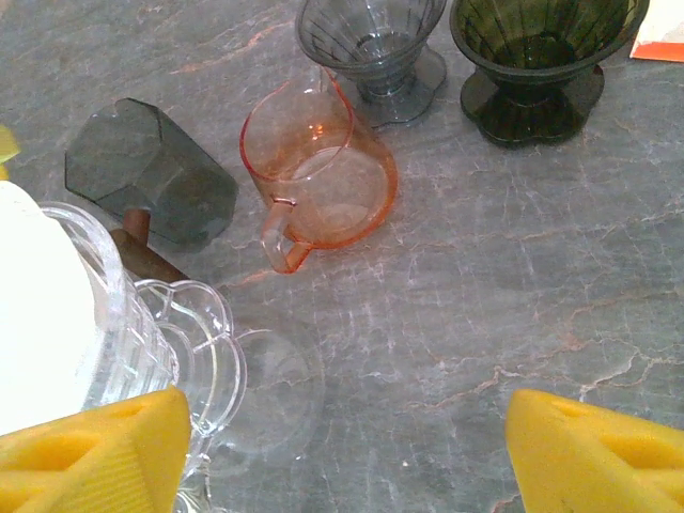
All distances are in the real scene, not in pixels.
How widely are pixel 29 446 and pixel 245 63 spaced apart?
419 millimetres

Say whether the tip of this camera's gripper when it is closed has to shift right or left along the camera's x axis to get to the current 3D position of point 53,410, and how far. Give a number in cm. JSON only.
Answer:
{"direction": "left", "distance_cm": 7.9}

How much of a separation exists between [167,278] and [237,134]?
160mm

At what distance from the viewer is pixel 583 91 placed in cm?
29.4

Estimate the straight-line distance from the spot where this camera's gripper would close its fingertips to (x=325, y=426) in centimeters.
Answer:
19.9

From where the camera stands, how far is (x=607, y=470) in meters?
0.060

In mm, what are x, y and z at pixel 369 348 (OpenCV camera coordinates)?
(16, 65, 285)

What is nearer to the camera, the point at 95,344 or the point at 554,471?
the point at 554,471

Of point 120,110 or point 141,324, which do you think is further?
point 120,110

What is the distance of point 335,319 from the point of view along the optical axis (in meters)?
0.300

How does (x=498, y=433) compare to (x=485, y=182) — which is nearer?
(x=498, y=433)

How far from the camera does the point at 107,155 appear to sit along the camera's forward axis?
28.7cm

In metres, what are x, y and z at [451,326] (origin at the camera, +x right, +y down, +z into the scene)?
(0.069, 0.048, 0.275)

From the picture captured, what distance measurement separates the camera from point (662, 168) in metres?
0.272

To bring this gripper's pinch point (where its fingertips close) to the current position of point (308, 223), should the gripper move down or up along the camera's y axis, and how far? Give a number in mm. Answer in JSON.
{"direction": "up", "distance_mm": 54}

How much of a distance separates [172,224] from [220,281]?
0.058 meters

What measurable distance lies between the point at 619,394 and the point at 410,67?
252 millimetres

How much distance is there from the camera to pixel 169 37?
470mm

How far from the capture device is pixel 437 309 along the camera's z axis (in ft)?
0.923

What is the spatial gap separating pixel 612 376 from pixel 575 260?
73 mm

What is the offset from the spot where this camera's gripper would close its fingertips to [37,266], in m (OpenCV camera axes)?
(-0.095, -0.031, 0.033)

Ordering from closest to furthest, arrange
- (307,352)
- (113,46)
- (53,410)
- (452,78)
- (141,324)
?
(53,410), (141,324), (307,352), (452,78), (113,46)

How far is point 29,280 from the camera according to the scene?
0.126m

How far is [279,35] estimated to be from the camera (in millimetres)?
419

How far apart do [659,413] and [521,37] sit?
251 millimetres

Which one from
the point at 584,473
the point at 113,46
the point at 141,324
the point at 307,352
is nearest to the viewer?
the point at 584,473

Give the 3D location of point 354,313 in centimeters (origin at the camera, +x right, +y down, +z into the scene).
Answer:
(0.6, 4.3, 29.7)
